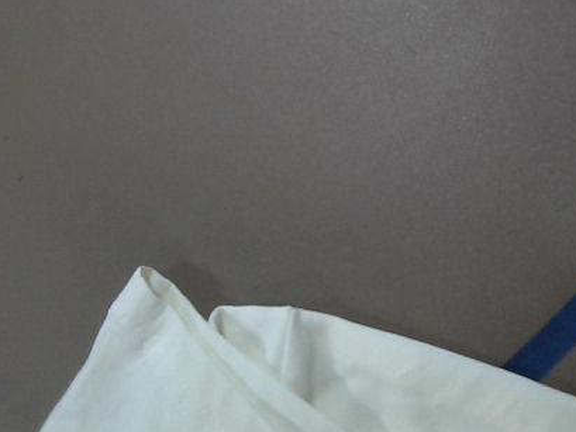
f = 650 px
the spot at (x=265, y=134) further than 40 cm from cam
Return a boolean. false
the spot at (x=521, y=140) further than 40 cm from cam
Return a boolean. false
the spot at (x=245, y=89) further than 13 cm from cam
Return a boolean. true
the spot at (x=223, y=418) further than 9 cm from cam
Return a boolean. true
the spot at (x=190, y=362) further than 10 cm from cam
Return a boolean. true
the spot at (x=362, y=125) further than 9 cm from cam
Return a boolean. true
